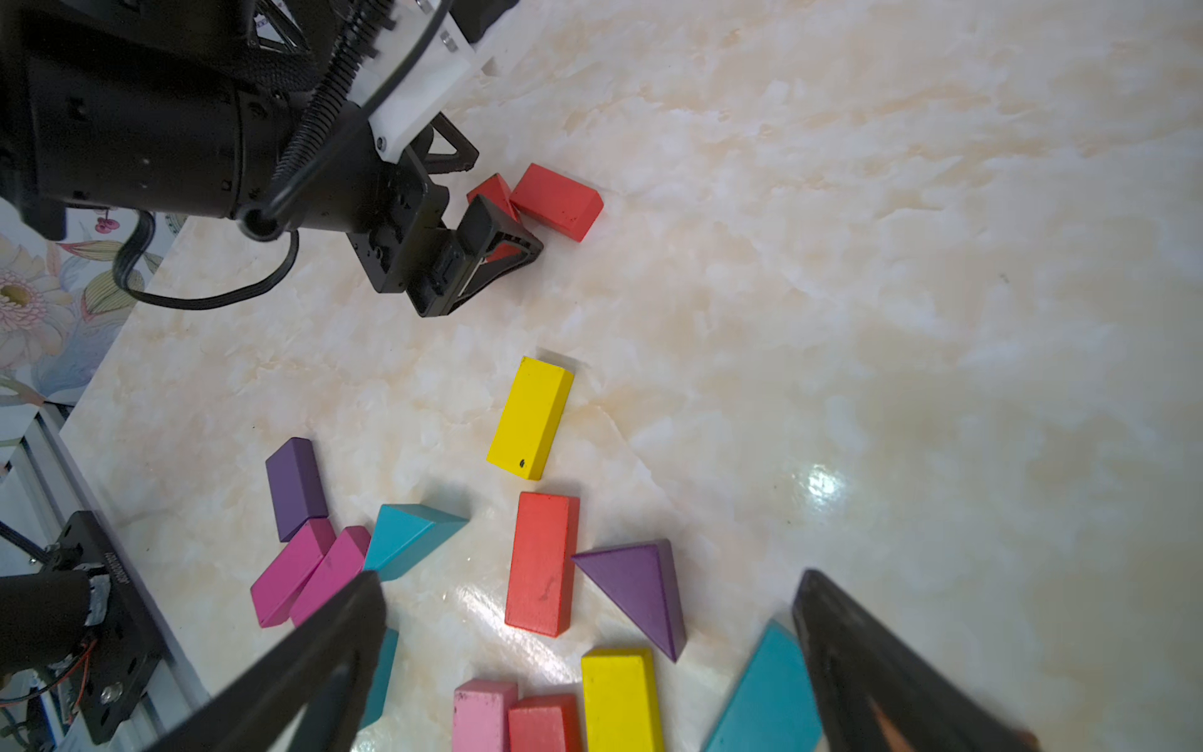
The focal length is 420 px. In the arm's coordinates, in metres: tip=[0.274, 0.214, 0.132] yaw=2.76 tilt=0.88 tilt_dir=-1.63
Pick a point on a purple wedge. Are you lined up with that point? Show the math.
Purple wedge: pixel (641, 589)
Where the gripper would land, going straight down: (673, 567)
Gap right in the picture: about -0.011 m
Gap up in the picture: about -0.008 m
Picture right, in the arm's axes = (cos(yaw), sin(yaw)) = (cos(2.76), sin(2.76)) = (-0.928, 0.372)
Picture up, in the arm's axes = (-sin(yaw), cos(yaw)) = (-0.372, -0.928)
Move = gap right * picture right + gap up * picture up = -0.011 * (-0.928, 0.372) + (-0.008) * (-0.372, -0.928) = (0.013, 0.003) m
New position = tip + move = (0.274, 0.214) + (0.013, 0.003) = (0.287, 0.217) m
Length of the move = sqrt(0.013^2 + 0.003^2) = 0.013 m
Lined up (within 0.02 m)? 0.013 < 0.02, so yes
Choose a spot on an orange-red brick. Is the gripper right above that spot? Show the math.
Orange-red brick: pixel (544, 563)
Where the gripper would land, going straight down: (673, 567)
Gap right in the picture: about -0.064 m
Gap up in the picture: about -0.001 m
Picture right, in the arm's axes = (cos(yaw), sin(yaw)) = (cos(2.76), sin(2.76)) = (-0.928, 0.372)
Picture up, in the arm's axes = (-sin(yaw), cos(yaw)) = (-0.372, -0.928)
Move = gap right * picture right + gap up * picture up = -0.064 * (-0.928, 0.372) + (-0.001) * (-0.372, -0.928) = (0.060, -0.023) m
New position = tip + move = (0.274, 0.214) + (0.060, -0.023) = (0.334, 0.191) m
Length of the move = sqrt(0.060^2 + (-0.023)^2) = 0.064 m
Lined up (within 0.02 m)? 0.064 >= 0.02, so no
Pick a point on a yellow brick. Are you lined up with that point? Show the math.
Yellow brick: pixel (531, 417)
Where the gripper would land, going straight down: (673, 567)
Gap right in the picture: about -0.075 m
Gap up in the picture: about 0.069 m
Picture right, in the arm's axes = (cos(yaw), sin(yaw)) = (cos(2.76), sin(2.76)) = (-0.928, 0.372)
Picture up, in the arm's axes = (-sin(yaw), cos(yaw)) = (-0.372, -0.928)
Move = gap right * picture right + gap up * picture up = -0.075 * (-0.928, 0.372) + 0.069 * (-0.372, -0.928) = (0.044, -0.092) m
New position = tip + move = (0.274, 0.214) + (0.044, -0.092) = (0.318, 0.122) m
Length of the move = sqrt(0.044^2 + (-0.092)^2) = 0.102 m
Lined up (within 0.02 m)? 0.102 >= 0.02, so no
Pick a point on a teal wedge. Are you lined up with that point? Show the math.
Teal wedge: pixel (410, 537)
Where the gripper would land, going straight down: (673, 567)
Gap right in the picture: about -0.141 m
Gap up in the picture: about 0.009 m
Picture right, in the arm's axes = (cos(yaw), sin(yaw)) = (cos(2.76), sin(2.76)) = (-0.928, 0.372)
Picture up, in the arm's axes = (-sin(yaw), cos(yaw)) = (-0.372, -0.928)
Move = gap right * picture right + gap up * picture up = -0.141 * (-0.928, 0.372) + 0.009 * (-0.372, -0.928) = (0.128, -0.061) m
New position = tip + move = (0.274, 0.214) + (0.128, -0.061) = (0.402, 0.153) m
Length of the move = sqrt(0.128^2 + (-0.061)^2) = 0.142 m
Lined up (within 0.02 m)? 0.142 >= 0.02, so no
